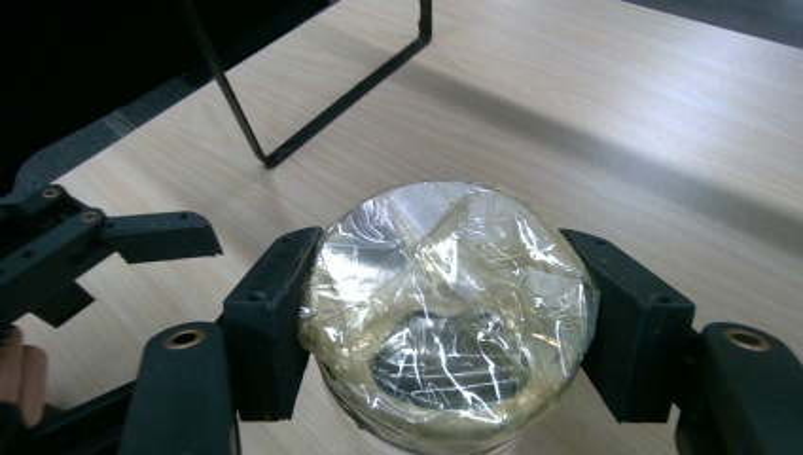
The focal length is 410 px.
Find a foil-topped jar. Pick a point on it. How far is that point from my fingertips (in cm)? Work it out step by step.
Where the fingertips would meet: pixel (433, 251), depth ~ 11.2 cm
Foil-topped jar: pixel (449, 306), depth ~ 7.2 cm
Ahead = object depth - fingertip depth = 7.2 - 11.2 = -4.0 cm
Right of the fingertips ~ 0.0 cm
Down from the fingertips ~ 0.7 cm
Total distance = sqrt(ahead**2 + right**2 + down**2) = sqrt((-4.0)**2 + 0.0**2 + 0.7**2) = 4.1 cm
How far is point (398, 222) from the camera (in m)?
0.085
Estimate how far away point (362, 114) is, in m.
0.332
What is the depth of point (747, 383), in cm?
5.6
